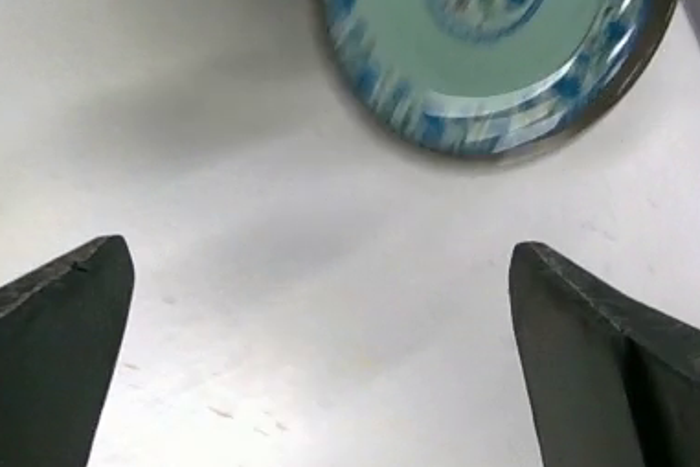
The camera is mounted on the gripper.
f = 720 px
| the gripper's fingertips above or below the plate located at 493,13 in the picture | below |
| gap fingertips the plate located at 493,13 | 16.3 cm |
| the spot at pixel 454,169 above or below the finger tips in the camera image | above |
